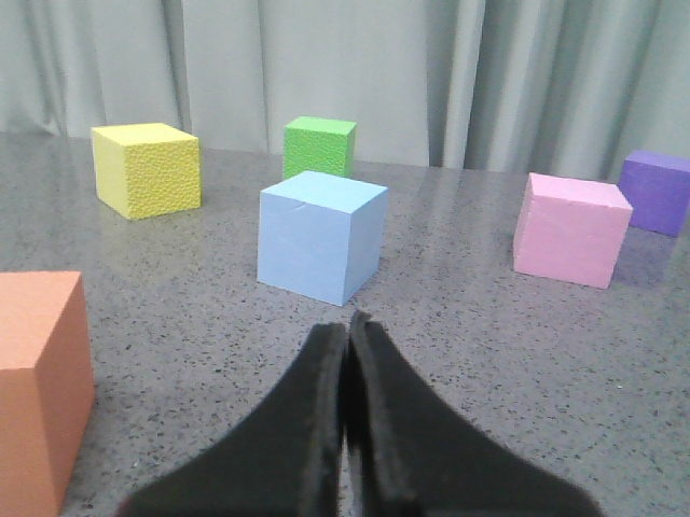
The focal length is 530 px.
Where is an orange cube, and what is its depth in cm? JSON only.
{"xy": [46, 376], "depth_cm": 16.1}
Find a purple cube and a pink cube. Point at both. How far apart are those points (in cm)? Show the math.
Purple cube: pixel (654, 180), depth: about 47.3 cm
Pink cube: pixel (574, 221), depth: about 35.7 cm
Offset across the image: about 12.8 cm
Depth offset = 47.3 - 35.7 = 11.6 cm
Total distance = sqrt(offset across the image^2 + depth offset^2) = sqrt(12.8^2 + 11.6^2) = 17.3 cm
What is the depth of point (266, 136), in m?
0.63
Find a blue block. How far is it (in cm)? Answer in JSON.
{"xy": [321, 220], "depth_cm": 30.0}
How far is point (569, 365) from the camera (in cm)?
27.9
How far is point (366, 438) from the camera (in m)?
0.08
